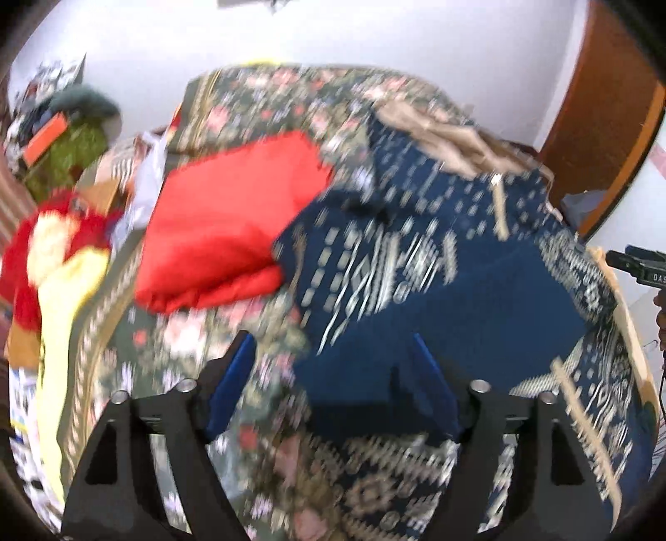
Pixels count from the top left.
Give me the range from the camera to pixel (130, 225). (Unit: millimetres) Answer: 315 millimetres
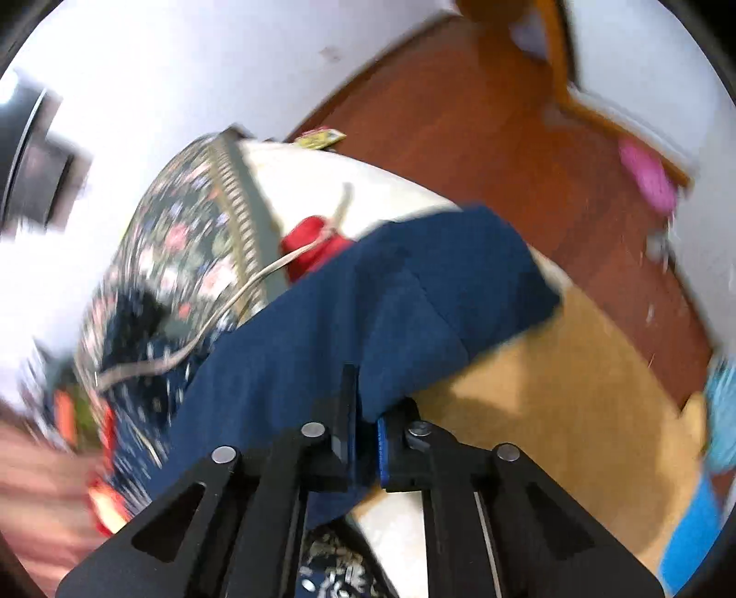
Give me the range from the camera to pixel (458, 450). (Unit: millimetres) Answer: 68 millimetres
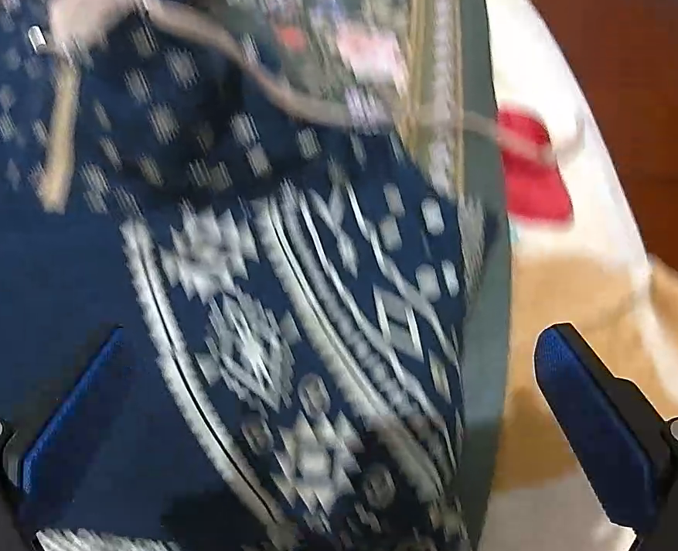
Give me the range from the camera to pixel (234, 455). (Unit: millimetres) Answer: 180 millimetres
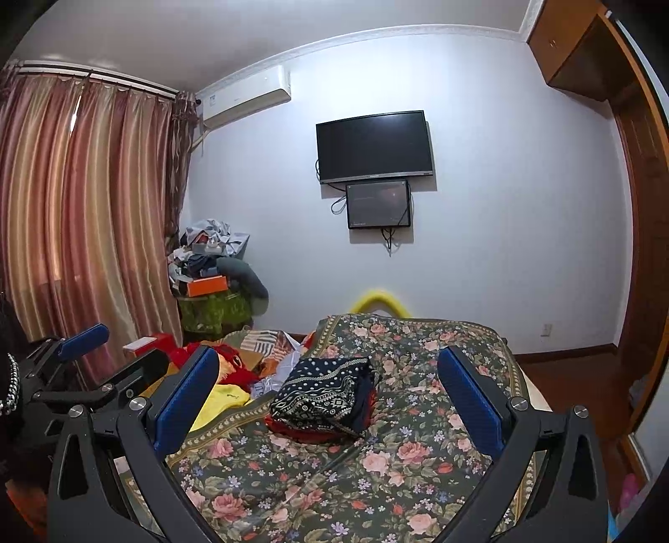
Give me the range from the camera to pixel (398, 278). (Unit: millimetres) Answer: 1624 millimetres
